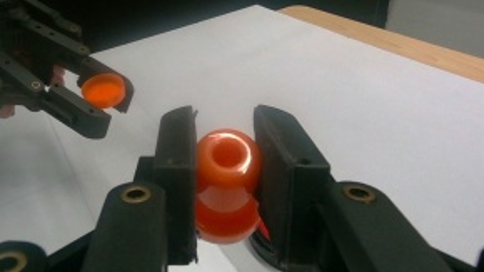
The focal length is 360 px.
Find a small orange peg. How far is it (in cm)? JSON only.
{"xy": [104, 87], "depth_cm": 22.5}
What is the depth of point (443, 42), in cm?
151.2
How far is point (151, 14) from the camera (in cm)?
96.0
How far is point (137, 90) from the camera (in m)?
0.423
